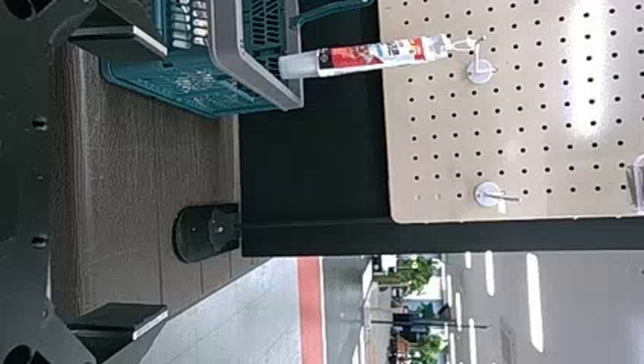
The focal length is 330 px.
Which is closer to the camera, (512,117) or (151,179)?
(151,179)

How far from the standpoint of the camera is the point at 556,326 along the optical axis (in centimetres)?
292.7

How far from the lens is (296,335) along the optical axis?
2.63 meters

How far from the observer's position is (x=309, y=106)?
0.53 metres

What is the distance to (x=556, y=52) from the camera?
1.460 feet

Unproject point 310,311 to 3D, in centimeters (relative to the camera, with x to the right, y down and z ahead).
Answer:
(-13.8, 109.6, 274.2)

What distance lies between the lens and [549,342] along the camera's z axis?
294.5 cm

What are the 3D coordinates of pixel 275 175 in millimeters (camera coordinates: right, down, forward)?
(-84, -9, 542)

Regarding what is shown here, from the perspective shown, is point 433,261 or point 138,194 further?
point 433,261

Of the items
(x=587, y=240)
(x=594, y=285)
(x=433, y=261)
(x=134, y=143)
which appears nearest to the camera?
(x=134, y=143)

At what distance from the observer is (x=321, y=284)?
2730 millimetres

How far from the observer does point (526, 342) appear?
327.5cm

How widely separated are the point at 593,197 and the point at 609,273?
330.8 cm

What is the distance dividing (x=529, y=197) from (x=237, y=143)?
1.503ft

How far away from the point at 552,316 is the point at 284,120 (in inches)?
135.84

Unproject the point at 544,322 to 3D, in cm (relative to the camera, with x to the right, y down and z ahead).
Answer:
(196.6, 128.7, 295.8)

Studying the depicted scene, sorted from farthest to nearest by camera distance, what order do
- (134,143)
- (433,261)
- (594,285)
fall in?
(433,261) → (594,285) → (134,143)

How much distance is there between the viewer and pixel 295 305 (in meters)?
2.64

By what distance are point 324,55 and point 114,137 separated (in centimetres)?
24.6

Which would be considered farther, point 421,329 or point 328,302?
point 421,329

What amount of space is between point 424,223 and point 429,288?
12.185ft

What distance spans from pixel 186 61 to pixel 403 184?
0.32m

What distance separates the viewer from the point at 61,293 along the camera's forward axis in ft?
0.89
